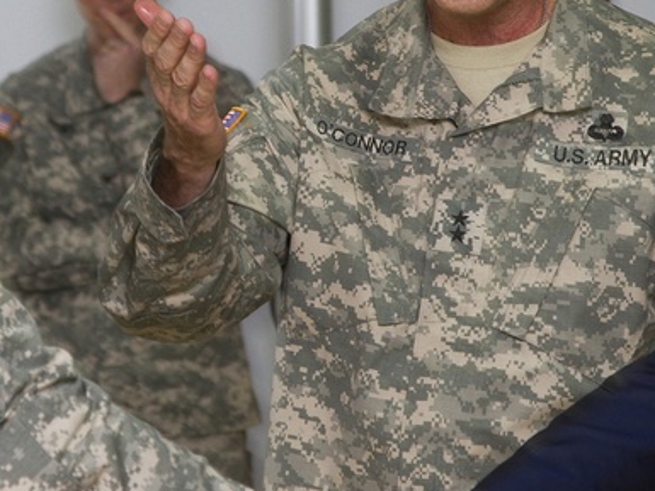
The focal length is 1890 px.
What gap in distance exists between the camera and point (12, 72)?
165 inches

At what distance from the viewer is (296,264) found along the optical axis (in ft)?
7.62

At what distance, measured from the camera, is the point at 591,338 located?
224 centimetres

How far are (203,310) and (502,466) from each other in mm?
395

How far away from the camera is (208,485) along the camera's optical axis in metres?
1.89

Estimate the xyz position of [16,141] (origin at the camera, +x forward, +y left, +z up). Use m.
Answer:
(4.01, 0.66, 0.22)

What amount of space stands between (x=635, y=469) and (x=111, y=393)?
6.38ft

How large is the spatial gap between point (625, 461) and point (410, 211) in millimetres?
399

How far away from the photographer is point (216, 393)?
403cm

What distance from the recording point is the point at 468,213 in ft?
7.44

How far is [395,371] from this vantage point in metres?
2.24

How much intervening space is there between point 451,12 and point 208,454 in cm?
192

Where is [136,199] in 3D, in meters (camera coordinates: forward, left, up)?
(2.15, 0.22, 0.05)

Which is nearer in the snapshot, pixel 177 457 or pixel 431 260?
pixel 177 457

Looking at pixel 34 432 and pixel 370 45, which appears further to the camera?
pixel 370 45

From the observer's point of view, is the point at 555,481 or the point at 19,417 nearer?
the point at 19,417

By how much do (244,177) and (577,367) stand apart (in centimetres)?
46

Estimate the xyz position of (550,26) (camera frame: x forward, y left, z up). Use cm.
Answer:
(234, -28, 27)

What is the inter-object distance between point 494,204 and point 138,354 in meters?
1.84

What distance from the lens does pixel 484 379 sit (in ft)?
7.34

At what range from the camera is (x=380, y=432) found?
2.24 m
